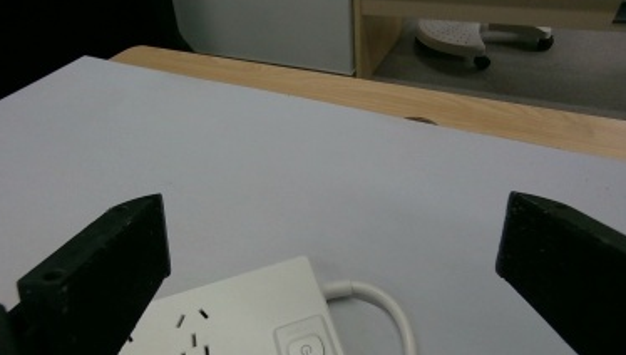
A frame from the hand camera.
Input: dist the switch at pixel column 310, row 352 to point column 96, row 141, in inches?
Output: 13.7 in.
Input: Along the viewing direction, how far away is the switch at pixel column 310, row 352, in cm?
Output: 18.5 cm.
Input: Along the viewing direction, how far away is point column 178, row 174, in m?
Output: 0.340 m.
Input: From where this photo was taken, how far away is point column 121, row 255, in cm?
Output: 7.2 cm.
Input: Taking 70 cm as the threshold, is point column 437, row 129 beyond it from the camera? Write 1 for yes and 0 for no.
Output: 0
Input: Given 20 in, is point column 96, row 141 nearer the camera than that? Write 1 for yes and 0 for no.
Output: 1
